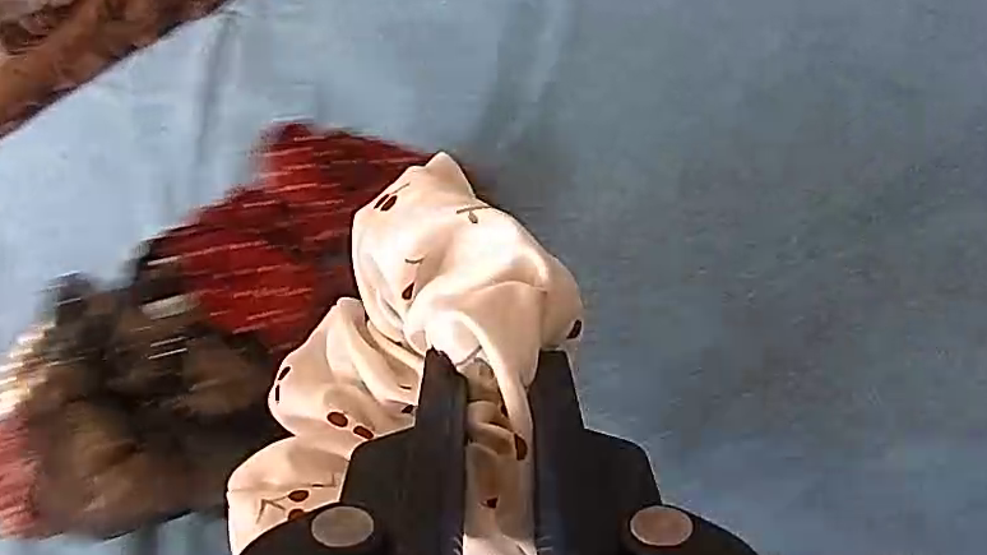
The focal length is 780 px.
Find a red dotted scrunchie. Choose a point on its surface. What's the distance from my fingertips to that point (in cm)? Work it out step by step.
Where the fingertips would meet: at (490, 381), depth ~ 12.9 cm
Red dotted scrunchie: at (269, 237), depth ~ 23.0 cm
Ahead = object depth - fingertip depth = 23.0 - 12.9 = 10.1 cm
Right of the fingertips ~ -6.6 cm
Down from the fingertips ~ -1.5 cm
Total distance = sqrt(ahead**2 + right**2 + down**2) = sqrt(10.1**2 + (-6.6)**2 + (-1.5)**2) = 12.2 cm
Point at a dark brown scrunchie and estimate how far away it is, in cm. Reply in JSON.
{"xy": [129, 397], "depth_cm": 20.6}
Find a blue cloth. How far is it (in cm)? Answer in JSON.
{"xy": [881, 206], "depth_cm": 20.3}
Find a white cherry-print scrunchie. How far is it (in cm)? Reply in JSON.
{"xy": [460, 269], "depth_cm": 12.5}
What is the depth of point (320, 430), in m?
0.13
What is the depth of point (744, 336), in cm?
19.5
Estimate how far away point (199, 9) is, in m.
0.54
